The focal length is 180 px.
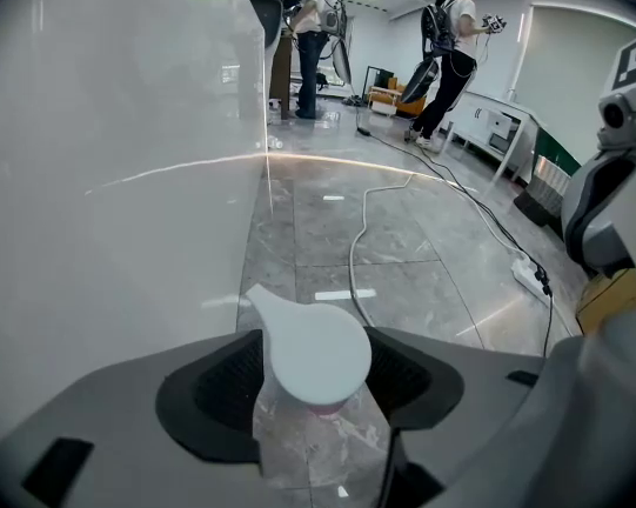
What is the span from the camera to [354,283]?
1.208ft

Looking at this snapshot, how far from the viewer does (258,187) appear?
0.567 meters

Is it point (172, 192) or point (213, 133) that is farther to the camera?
point (213, 133)

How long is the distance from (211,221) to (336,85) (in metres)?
5.634

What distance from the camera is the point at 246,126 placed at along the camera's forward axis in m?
0.367

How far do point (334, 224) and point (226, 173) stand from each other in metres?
0.305

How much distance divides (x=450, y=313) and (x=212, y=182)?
521mm

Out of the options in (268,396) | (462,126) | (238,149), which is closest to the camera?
(268,396)

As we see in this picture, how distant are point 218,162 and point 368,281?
0.360 metres

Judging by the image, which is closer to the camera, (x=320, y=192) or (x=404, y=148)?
(x=320, y=192)

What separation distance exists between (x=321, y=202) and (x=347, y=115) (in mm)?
2071

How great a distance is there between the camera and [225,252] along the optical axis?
0.863 feet

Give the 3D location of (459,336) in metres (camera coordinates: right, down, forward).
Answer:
(0.302, 0.182, 0.307)

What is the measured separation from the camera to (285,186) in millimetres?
592

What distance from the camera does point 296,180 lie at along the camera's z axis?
2.050ft

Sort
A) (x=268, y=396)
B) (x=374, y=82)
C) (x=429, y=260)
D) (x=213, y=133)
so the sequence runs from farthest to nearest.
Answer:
(x=374, y=82) > (x=429, y=260) > (x=268, y=396) > (x=213, y=133)

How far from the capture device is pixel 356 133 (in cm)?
122.9

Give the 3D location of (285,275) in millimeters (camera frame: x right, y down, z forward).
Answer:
(-69, 46, 368)

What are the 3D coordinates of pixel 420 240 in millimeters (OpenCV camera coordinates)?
(303, -38, 483)

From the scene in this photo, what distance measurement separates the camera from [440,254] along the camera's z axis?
45.5 centimetres

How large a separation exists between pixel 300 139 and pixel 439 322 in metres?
1.142

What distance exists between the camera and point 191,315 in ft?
0.498
